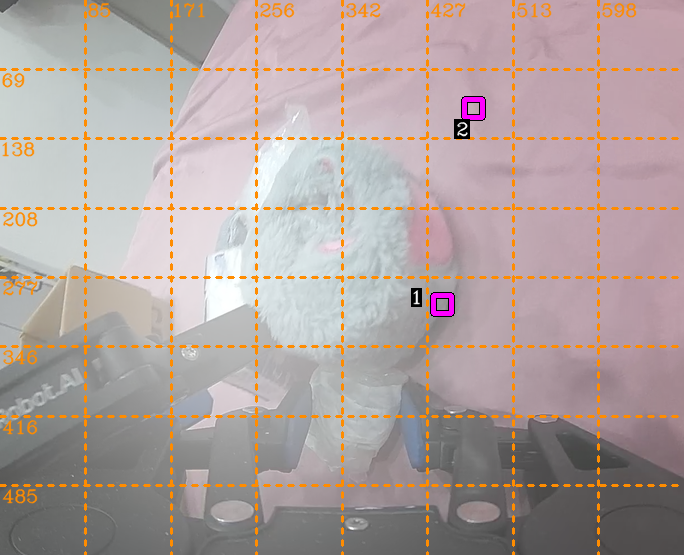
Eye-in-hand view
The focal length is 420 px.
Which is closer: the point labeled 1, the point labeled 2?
the point labeled 1
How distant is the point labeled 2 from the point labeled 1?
about 3.8 inches
